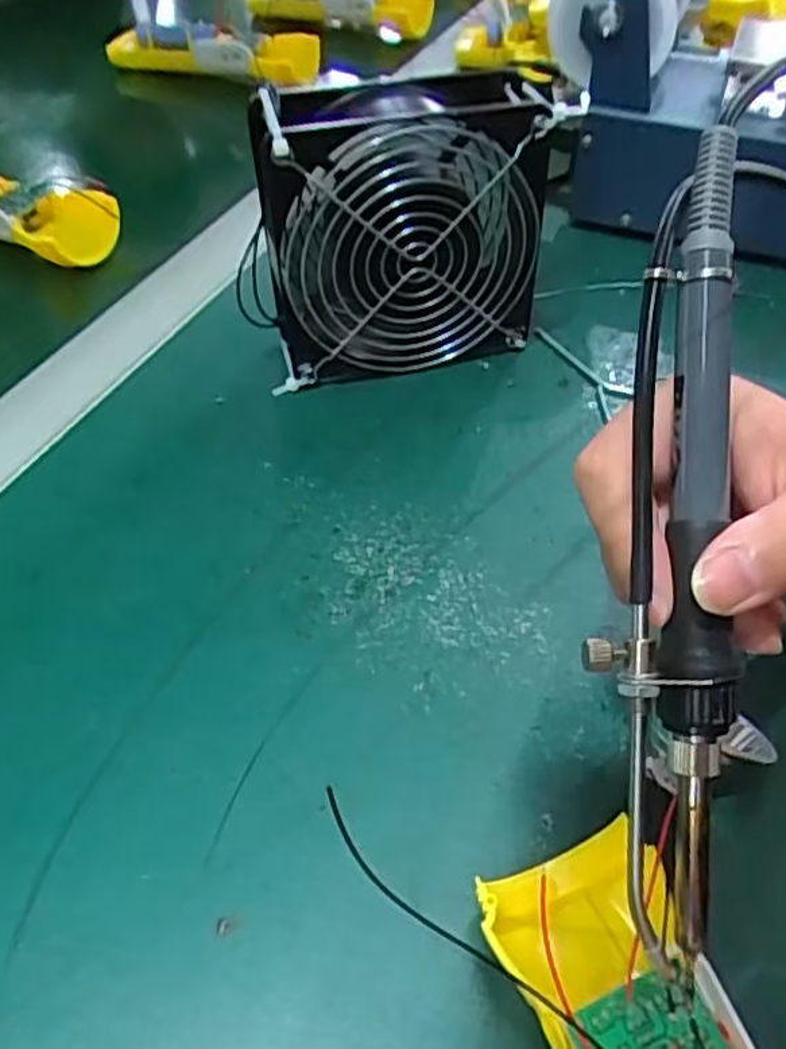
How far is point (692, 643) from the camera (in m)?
0.20
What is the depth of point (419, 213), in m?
0.34
